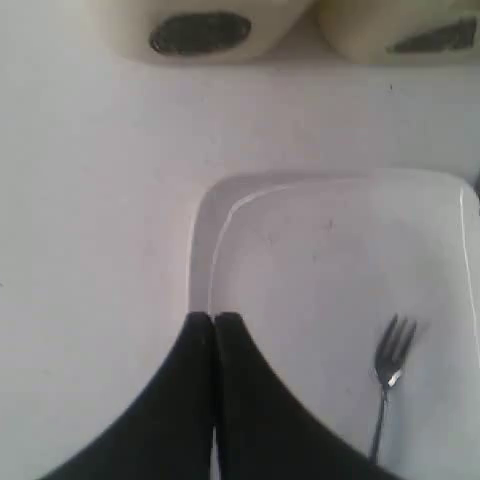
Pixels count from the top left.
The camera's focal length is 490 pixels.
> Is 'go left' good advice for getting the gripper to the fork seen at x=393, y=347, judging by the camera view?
No.
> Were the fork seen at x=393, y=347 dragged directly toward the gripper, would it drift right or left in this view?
Left.
